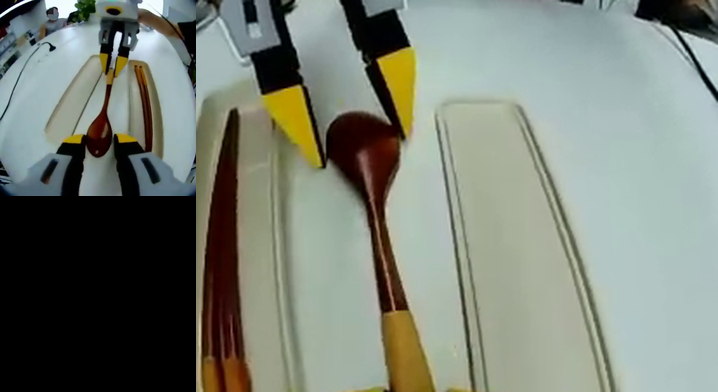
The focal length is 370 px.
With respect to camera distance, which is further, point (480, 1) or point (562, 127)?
point (480, 1)

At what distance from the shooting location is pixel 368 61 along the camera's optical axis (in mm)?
179

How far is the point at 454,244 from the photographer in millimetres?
161

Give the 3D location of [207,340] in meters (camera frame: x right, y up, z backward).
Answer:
(-0.099, -0.057, -0.112)

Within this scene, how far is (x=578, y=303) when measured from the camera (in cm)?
14.6

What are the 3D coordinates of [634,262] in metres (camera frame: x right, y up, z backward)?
(0.087, -0.031, -0.162)

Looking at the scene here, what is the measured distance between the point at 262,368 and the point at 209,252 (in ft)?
0.211

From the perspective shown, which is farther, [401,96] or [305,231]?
[401,96]

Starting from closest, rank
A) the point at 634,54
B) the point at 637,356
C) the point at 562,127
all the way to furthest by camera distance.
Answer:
the point at 637,356
the point at 562,127
the point at 634,54

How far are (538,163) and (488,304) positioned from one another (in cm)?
9.0

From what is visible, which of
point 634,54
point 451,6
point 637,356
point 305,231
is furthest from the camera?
point 451,6

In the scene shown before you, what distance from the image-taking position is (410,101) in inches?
7.50

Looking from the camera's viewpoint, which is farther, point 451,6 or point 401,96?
point 451,6

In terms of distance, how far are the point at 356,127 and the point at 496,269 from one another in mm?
98

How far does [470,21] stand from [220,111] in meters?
0.242

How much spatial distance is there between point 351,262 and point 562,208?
0.342 feet

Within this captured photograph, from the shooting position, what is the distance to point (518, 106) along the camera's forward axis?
235 millimetres

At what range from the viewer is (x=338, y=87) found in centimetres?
24.0

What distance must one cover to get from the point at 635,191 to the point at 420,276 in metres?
0.133

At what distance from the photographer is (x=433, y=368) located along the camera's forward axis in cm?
12.3

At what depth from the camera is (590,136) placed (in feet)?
0.735

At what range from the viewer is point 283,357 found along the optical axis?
118 mm

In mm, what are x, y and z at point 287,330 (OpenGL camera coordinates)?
(-66, -52, -125)
